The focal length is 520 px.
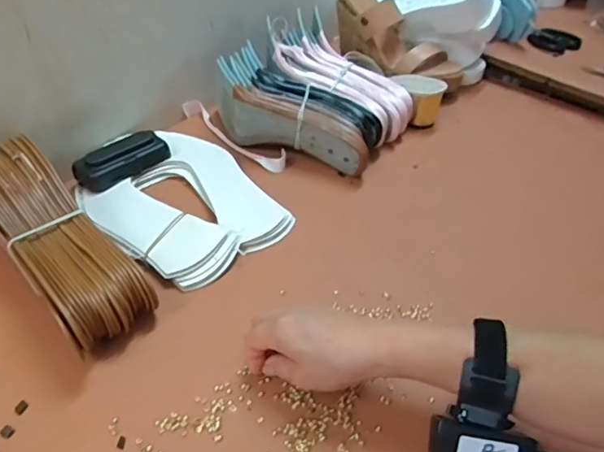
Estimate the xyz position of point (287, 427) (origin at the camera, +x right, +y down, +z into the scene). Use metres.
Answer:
(-0.011, 0.159, 0.400)

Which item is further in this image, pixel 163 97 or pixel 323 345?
pixel 163 97

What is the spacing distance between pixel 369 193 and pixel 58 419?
405 mm

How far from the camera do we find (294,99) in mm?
640

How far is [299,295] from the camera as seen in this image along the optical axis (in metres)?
0.582

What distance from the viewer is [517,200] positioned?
66.8 centimetres

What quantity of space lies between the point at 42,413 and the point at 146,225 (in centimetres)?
20.8

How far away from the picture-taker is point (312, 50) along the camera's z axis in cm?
71.6

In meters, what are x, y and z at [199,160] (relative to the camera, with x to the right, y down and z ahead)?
(-0.121, -0.076, 0.622)

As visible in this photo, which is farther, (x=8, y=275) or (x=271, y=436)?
(x=8, y=275)

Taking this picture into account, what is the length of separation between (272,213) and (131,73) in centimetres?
25.2

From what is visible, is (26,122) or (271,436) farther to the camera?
(26,122)

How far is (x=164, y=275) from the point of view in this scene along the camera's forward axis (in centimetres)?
50.5

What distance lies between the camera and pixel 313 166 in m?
0.650

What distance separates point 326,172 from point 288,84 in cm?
11.9

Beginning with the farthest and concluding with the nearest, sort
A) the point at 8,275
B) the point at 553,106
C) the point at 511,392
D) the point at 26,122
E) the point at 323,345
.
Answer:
1. the point at 553,106
2. the point at 26,122
3. the point at 8,275
4. the point at 323,345
5. the point at 511,392

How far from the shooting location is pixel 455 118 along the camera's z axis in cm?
74.9

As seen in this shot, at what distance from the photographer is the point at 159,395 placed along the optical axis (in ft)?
1.372

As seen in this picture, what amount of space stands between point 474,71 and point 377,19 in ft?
0.559

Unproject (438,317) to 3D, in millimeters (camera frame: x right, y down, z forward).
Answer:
(160, 108, 599)

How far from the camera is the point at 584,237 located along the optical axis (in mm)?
628

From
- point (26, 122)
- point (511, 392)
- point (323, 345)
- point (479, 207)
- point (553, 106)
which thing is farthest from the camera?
point (553, 106)

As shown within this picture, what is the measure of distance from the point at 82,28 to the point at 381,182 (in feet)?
1.225
